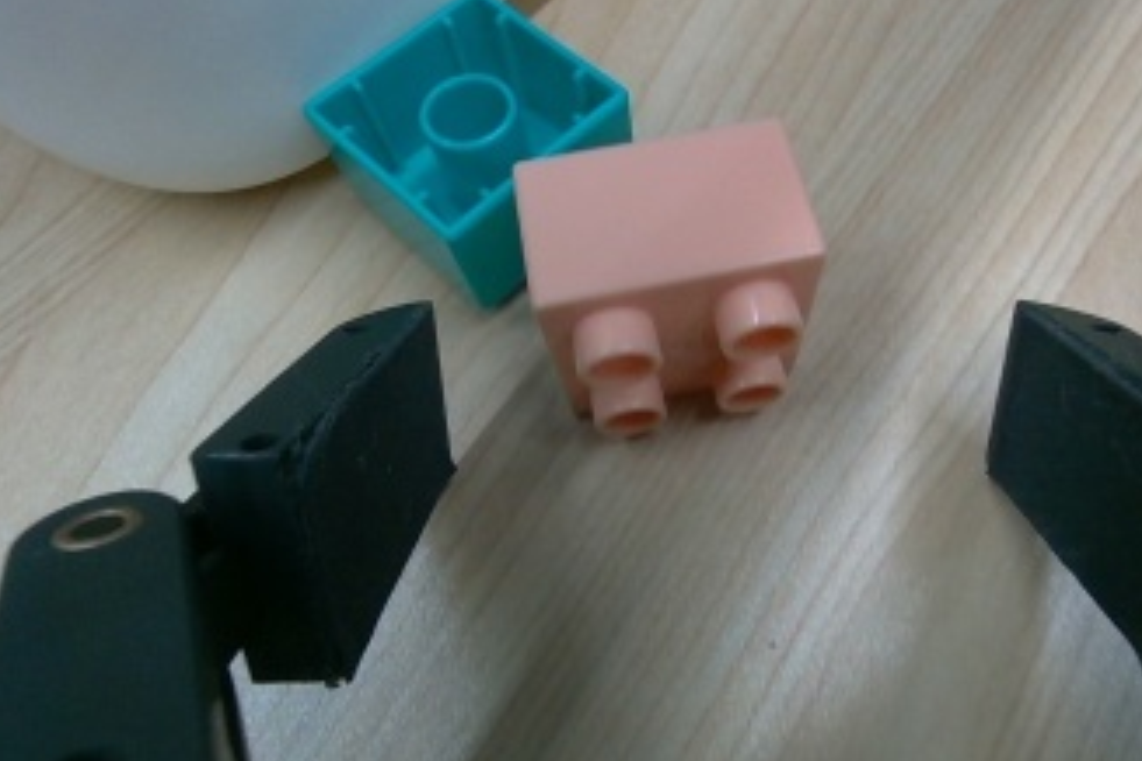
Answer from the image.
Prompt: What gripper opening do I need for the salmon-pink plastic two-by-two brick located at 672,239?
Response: 3.0 cm

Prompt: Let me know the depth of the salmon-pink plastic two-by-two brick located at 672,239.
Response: 8.1 cm

